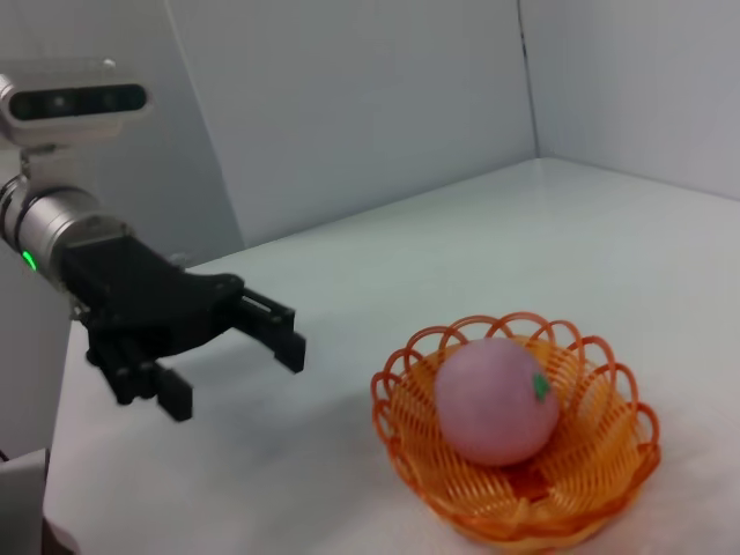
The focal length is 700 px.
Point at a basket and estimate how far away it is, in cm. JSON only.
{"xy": [601, 463], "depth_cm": 32.9}
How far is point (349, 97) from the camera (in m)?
0.832
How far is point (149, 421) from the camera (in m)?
0.493
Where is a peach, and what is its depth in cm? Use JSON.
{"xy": [496, 400], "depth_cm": 33.0}
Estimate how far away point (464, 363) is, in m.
0.345
